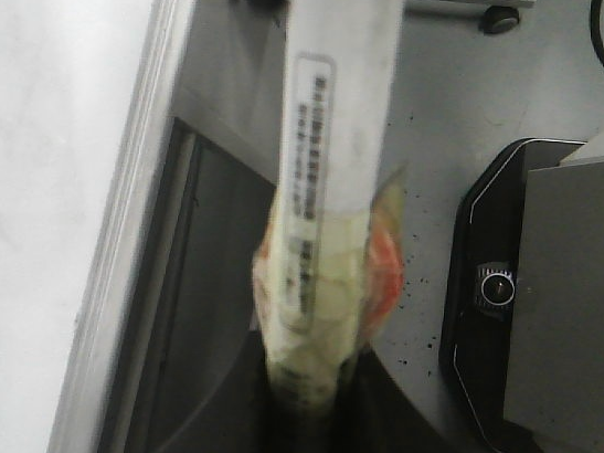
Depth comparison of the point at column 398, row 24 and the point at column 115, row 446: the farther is the point at column 115, row 446.
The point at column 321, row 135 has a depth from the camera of 2.8 inches.
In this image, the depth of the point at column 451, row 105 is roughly 42.1 inches.
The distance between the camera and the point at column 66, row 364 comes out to 9.7 inches.
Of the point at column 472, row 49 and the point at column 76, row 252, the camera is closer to the point at column 76, row 252.
